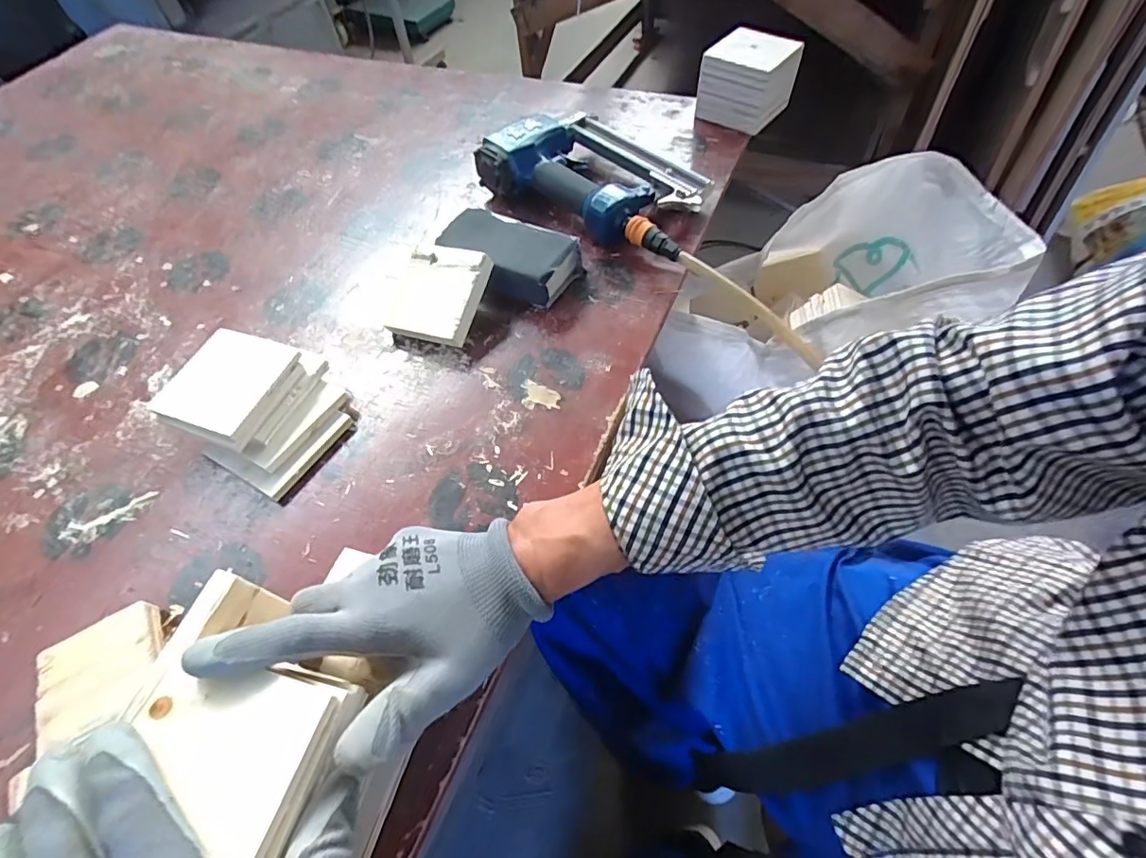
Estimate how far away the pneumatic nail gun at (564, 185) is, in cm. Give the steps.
Edges: (508, 125), (695, 211)
Actual size ≈ 23.1 cm
Size in pixels = √((695 − 508)² + (211 − 125)²) = 206 px
Focal length ≈ 530 px
Depth = focal length × actual size / size in pixels = 530 × 23.1 / 206 = 59.4 cm
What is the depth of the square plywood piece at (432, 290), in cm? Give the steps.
Edges: (450, 247), (422, 341)
Actual size ≈ 9.4 cm
Size in pixels = √((450 − 422)² + (341 − 247)²) = 98 px
Depth = focal length × actual size / size in pixels = 530 × 9.4 / 98 = 50.8 cm
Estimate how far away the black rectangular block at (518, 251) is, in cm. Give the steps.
Edges: (441, 233), (581, 275)
Actual size ≈ 15.0 cm
Size in pixels = √((581 − 441)² + (275 − 233)²) = 146 px
Depth = focal length × actual size / size in pixels = 530 × 15.0 / 146 = 54.5 cm
